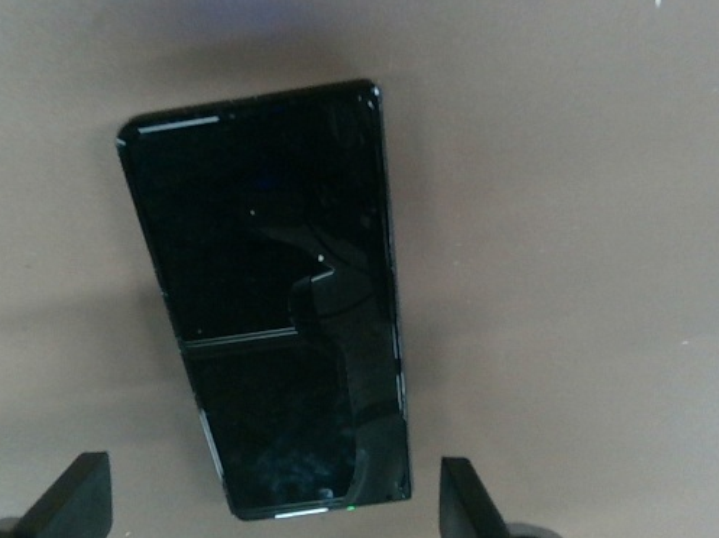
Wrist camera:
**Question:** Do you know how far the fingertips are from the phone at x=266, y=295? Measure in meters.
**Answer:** Approximately 0.051m.

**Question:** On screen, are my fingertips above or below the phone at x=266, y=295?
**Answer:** Below.

